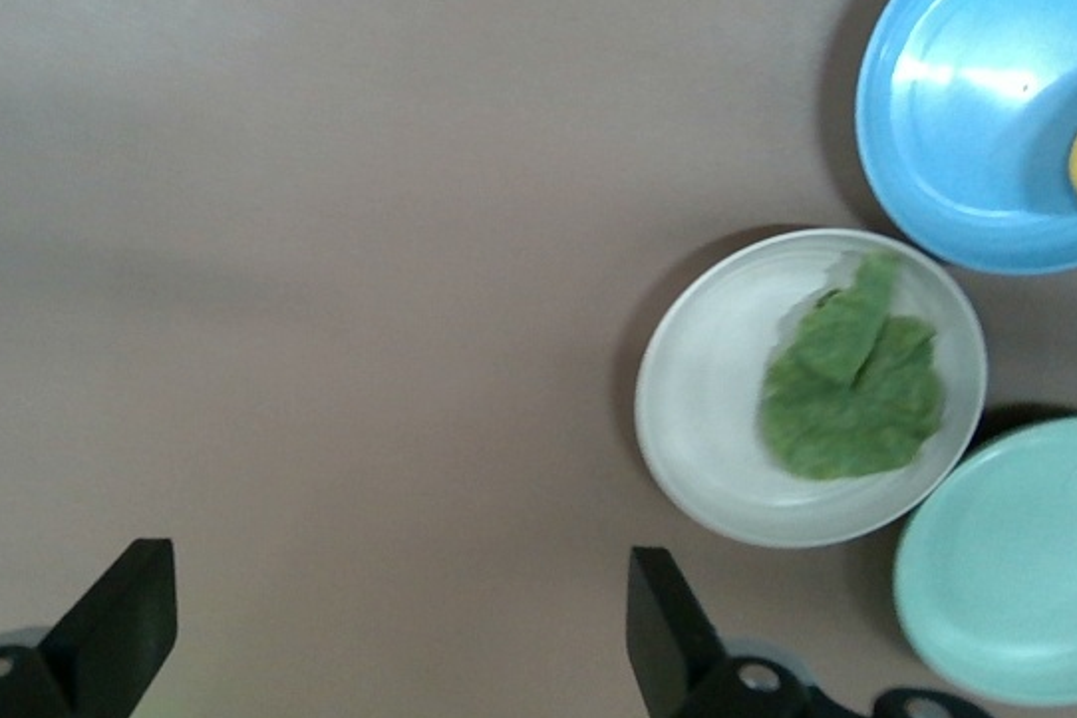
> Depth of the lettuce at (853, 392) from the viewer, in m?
I'd say 0.447 m.
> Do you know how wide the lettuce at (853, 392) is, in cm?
It's about 9.4 cm across.
